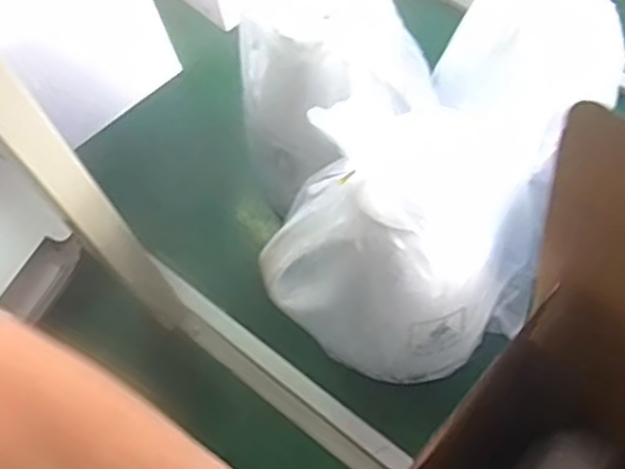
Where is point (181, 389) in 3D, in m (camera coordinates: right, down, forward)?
(-0.137, 0.163, 0.739)

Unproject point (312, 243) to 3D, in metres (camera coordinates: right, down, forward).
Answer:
(0.000, 0.007, 0.498)

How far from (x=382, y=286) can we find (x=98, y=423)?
1.042 feet

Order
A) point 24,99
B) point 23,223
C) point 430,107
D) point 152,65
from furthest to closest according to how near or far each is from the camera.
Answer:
point 152,65
point 23,223
point 430,107
point 24,99

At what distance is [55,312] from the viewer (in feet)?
2.387

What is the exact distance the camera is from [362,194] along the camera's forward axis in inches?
18.69

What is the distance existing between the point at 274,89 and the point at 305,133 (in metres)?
0.045

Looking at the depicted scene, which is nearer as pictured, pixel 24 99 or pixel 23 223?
pixel 24 99

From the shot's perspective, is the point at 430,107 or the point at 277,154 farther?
the point at 277,154

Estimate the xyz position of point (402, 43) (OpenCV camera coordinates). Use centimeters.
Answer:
(7.7, -16.2, 58.1)

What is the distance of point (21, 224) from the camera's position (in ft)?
2.316

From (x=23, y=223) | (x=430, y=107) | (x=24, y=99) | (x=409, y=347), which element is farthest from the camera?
(x=23, y=223)

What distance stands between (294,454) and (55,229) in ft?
1.087

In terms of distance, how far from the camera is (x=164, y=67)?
845 millimetres

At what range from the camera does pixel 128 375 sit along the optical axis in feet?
2.411

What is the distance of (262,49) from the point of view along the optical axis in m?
0.572

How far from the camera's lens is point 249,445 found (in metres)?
0.724

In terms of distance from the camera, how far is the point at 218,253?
103.3 centimetres

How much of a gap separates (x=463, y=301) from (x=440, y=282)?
0.154 ft

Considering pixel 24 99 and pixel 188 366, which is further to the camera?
pixel 188 366

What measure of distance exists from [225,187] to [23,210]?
0.381 meters

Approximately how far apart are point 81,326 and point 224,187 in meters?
0.376

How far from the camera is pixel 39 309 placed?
0.723 metres
